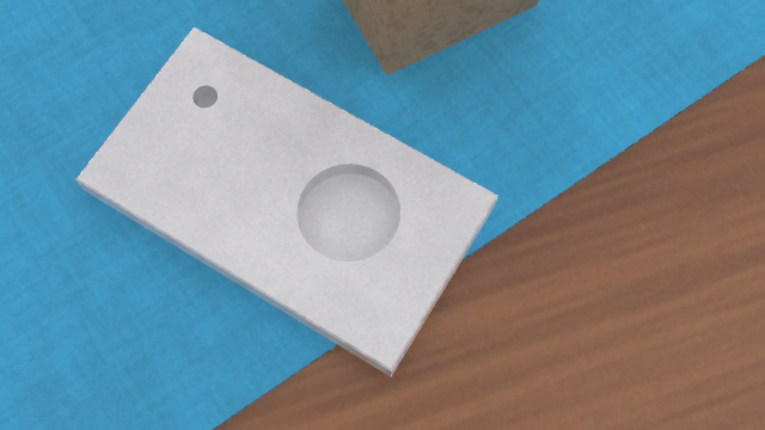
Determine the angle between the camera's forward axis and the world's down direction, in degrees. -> 20
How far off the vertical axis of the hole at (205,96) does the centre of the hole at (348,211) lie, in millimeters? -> 52
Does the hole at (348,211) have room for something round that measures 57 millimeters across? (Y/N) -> N.
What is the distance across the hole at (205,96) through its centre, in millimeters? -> 7
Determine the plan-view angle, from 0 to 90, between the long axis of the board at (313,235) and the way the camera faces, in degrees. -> 58
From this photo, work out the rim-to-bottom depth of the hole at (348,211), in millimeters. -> 7
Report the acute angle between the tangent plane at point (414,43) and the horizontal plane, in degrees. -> 90
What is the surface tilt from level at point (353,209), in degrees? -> 0
